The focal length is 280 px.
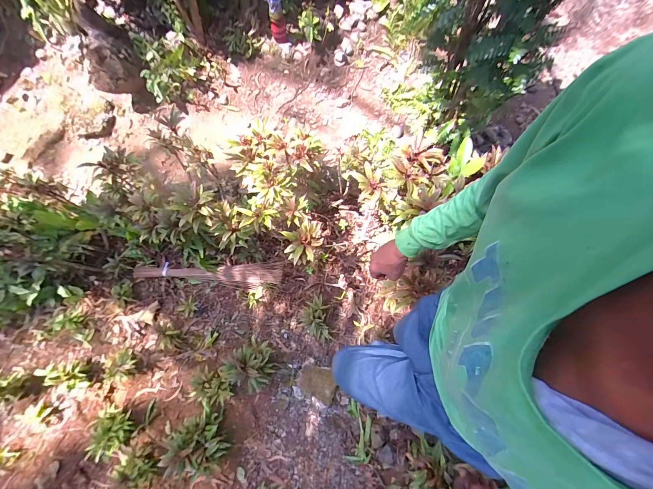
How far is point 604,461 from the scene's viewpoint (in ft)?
0.462

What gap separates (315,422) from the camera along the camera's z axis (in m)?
1.230

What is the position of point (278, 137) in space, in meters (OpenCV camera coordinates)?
(-0.179, -0.396, 1.053)

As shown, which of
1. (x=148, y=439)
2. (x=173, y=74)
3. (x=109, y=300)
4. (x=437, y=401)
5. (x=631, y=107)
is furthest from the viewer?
(x=173, y=74)

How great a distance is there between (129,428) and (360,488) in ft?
3.236

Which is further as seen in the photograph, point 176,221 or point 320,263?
point 320,263

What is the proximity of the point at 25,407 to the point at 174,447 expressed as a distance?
2.538ft

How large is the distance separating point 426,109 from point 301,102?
97.1 centimetres

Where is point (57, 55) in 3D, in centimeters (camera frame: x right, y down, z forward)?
(-181.4, -127.4, 192.1)

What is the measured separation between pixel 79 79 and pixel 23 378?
181.8cm

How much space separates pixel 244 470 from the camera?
121.8 centimetres

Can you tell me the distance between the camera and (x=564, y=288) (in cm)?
17.8

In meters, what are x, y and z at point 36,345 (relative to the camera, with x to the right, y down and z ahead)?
(-1.381, 0.480, 1.357)

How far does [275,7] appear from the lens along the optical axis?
1670 mm

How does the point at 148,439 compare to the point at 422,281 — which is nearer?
the point at 422,281

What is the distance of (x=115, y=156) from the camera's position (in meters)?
1.083

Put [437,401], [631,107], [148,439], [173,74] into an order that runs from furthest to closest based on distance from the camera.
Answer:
1. [173,74]
2. [148,439]
3. [437,401]
4. [631,107]

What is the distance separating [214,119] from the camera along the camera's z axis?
1.828 meters

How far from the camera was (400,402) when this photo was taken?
0.561m

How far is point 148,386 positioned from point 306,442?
753mm

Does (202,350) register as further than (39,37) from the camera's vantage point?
No

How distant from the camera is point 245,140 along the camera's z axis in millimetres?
1064

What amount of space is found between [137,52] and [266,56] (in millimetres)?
742
